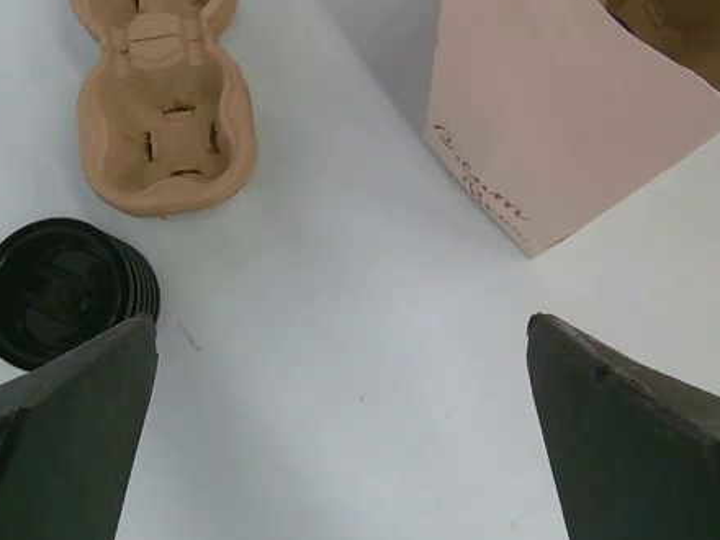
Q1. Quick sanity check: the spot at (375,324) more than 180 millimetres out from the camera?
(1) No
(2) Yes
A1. 2

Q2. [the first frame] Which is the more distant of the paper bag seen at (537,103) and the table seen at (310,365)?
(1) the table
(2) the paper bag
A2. 1

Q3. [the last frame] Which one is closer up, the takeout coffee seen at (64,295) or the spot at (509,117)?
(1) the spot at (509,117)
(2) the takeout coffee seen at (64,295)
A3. 1

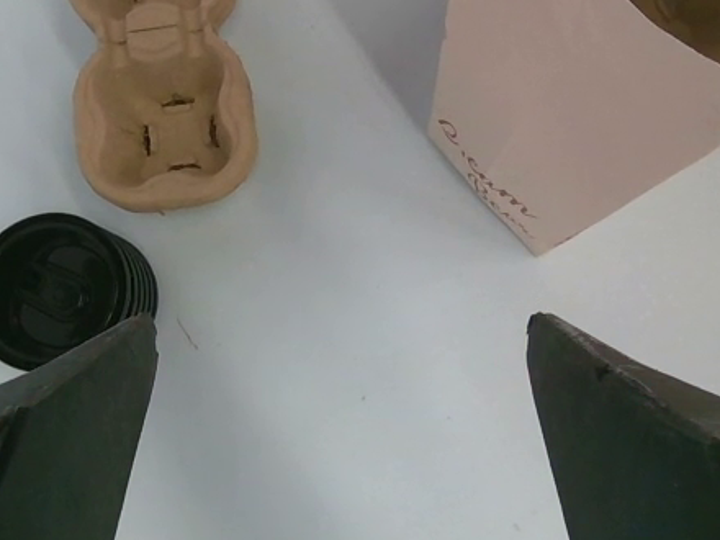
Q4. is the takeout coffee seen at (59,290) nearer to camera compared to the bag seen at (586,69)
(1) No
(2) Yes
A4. 1

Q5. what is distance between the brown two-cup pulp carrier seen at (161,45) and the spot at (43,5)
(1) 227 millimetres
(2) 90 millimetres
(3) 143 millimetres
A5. 3

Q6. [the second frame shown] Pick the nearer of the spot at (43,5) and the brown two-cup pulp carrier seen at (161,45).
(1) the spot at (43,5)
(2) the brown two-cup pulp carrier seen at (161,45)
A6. 2

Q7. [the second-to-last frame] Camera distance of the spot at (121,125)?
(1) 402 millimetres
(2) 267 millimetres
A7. 1

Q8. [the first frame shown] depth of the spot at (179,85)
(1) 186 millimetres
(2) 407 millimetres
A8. 2

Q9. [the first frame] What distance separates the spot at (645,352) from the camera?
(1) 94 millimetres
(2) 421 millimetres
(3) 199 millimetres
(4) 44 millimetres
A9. 2

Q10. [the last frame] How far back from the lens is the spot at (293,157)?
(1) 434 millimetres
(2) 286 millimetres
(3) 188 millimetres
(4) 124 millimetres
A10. 1

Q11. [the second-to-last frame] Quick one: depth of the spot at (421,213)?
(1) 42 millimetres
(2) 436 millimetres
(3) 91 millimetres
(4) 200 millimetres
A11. 2

